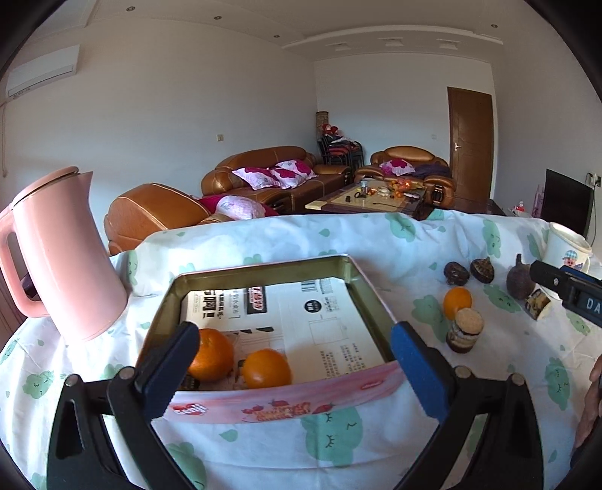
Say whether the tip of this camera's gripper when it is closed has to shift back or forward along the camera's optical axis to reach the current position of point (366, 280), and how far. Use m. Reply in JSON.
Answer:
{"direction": "forward", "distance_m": 0.076}

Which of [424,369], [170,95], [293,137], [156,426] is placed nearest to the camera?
[424,369]

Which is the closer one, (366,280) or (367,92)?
(366,280)

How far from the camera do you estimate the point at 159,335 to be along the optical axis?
17.5 cm

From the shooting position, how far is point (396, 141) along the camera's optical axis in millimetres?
3554

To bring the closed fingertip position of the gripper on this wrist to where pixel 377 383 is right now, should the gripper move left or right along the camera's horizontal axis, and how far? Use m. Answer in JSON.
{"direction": "right", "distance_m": 0.055}

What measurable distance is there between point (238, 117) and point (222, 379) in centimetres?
322.0

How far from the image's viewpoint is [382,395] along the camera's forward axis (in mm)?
142

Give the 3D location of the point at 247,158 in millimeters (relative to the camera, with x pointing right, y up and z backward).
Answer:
(-577, 1221, -2609)

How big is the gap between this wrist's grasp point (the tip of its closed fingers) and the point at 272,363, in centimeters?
4.9

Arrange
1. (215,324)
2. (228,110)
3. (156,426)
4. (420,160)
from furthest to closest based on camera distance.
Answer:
(420,160), (228,110), (215,324), (156,426)

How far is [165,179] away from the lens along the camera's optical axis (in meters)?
2.065

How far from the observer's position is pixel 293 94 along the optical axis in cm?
334.3

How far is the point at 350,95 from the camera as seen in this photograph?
3.562 metres

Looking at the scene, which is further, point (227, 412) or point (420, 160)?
point (420, 160)

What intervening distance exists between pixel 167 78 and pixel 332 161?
3003mm

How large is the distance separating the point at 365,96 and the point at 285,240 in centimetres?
456.9

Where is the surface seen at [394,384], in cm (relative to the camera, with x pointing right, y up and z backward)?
(7.2, -9.1, -13.7)

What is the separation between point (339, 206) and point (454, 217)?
1.370 m

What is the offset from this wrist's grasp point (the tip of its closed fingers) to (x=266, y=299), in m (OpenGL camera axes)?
(-0.032, -0.013, -0.126)

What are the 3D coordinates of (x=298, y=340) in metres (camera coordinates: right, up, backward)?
(0.004, -0.078, -0.208)

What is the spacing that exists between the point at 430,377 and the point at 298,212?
240.0cm

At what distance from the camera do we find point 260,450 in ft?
0.380

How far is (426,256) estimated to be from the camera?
26.9 cm

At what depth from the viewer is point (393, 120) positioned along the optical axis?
3.395 meters

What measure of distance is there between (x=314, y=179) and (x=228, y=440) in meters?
3.033

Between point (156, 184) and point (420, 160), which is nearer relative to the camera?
point (156, 184)
